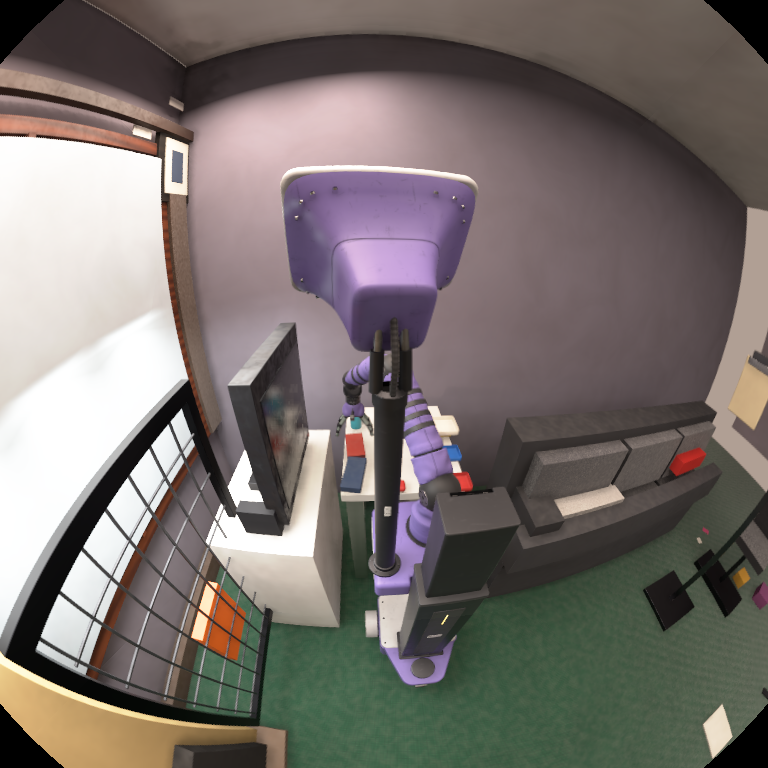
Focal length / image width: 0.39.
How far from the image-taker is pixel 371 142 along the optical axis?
1.077 meters

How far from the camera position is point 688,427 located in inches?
45.22

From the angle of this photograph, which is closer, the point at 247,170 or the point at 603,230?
the point at 247,170

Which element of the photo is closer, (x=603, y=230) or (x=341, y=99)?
(x=341, y=99)

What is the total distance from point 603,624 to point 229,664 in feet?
6.670

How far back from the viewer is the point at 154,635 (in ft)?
2.378

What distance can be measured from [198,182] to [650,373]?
10.797ft

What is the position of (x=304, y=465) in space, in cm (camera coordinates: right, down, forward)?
(-32.5, 33.3, 117.3)

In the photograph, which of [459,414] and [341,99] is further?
[459,414]

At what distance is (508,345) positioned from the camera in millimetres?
1597

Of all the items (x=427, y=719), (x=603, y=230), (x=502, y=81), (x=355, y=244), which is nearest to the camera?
(x=355, y=244)

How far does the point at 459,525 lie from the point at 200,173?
1770 millimetres

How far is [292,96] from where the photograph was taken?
919 mm

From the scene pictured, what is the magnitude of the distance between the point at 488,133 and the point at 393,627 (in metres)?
2.341

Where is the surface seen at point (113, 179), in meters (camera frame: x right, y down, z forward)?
(-0.966, -0.731, 0.577)

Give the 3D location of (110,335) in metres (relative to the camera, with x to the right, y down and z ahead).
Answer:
(-0.968, -0.172, 0.745)

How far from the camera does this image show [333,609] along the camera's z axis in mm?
1074

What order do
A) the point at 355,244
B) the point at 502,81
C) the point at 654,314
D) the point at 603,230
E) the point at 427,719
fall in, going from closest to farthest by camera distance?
the point at 355,244
the point at 427,719
the point at 502,81
the point at 603,230
the point at 654,314

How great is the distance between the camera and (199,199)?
112.0cm

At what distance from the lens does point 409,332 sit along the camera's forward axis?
0.433m

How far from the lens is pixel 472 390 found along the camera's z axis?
172.1cm

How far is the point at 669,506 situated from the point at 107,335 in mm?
2761

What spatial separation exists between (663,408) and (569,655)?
149.4 centimetres
